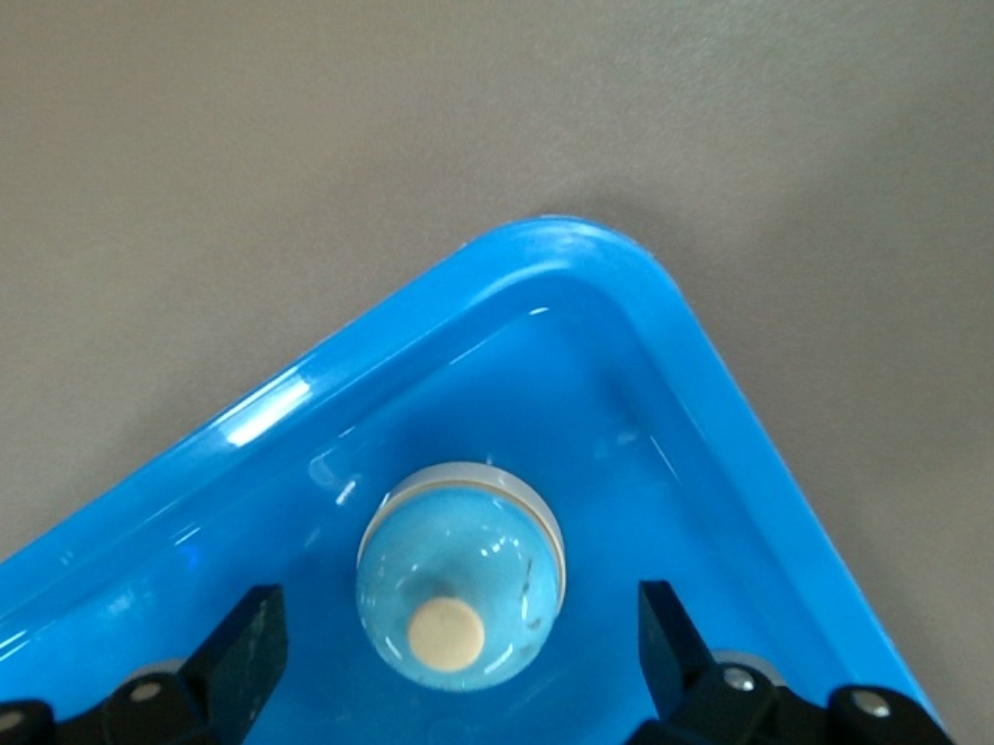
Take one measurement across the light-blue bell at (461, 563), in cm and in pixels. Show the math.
Real size ≈ 6.3 cm
Opposite edges: (461, 463), (461, 691)
Size in the image = 691 − 463 = 228 px
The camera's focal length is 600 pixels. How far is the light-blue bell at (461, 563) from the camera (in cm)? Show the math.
Depth = focal length × real size ÷ size in the image = 600 × 6.3 ÷ 228 = 16.6 cm
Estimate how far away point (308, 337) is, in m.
0.191
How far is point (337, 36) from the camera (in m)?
0.175
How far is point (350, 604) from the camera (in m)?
0.201
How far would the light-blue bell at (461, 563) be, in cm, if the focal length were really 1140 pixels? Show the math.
Depth = focal length × real size ÷ size in the image = 1140 × 6.3 ÷ 228 = 31.5 cm
